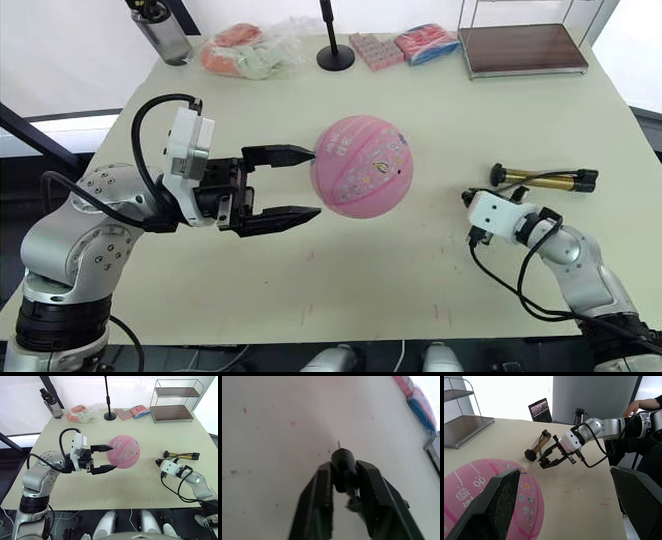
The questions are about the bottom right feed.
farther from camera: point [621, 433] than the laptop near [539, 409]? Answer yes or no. No
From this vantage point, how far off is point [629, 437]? 38.1 centimeters
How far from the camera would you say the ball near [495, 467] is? 18.8 centimeters
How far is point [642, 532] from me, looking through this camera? 6.8 centimeters
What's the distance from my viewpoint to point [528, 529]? 16.4 centimeters
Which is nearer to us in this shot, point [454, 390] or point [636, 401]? Point [454, 390]
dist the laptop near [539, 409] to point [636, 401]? 68.2 centimeters
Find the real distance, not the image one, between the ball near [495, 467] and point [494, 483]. 12.8 centimeters
